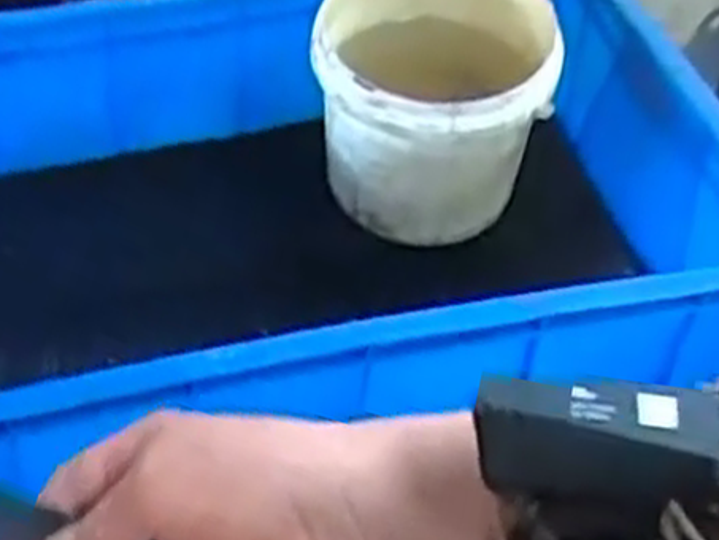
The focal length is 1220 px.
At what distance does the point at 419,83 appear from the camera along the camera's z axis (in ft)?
3.078

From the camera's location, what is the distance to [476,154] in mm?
821

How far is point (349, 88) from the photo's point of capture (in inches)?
30.44

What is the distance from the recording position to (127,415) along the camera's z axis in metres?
0.630

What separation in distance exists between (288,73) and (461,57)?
5.11 inches

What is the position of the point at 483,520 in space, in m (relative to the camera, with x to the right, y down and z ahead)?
(0.040, 0.081, 0.405)

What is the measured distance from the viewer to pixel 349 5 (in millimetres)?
878

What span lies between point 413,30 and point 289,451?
1.769 ft

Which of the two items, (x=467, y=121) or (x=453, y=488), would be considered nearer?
(x=453, y=488)

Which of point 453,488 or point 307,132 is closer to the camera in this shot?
point 453,488

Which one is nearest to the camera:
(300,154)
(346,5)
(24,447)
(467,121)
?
(24,447)

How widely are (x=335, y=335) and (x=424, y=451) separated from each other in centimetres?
23.5

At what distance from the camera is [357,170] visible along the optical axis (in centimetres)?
84.4

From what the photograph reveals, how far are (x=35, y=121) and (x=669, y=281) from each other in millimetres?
470

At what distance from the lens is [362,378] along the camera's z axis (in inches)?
26.11

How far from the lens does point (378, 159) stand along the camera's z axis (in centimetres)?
82.2

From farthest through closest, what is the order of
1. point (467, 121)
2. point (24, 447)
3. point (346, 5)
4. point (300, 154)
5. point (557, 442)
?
point (300, 154)
point (346, 5)
point (467, 121)
point (24, 447)
point (557, 442)

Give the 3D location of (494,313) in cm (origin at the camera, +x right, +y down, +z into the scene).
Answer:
(7.2, 2.3, 65.7)

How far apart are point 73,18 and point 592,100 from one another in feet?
1.286

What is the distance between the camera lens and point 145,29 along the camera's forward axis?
0.859 meters

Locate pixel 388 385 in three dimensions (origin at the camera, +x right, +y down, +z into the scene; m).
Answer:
(0.015, 0.063, 0.670)

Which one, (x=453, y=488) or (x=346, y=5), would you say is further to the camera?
(x=346, y=5)
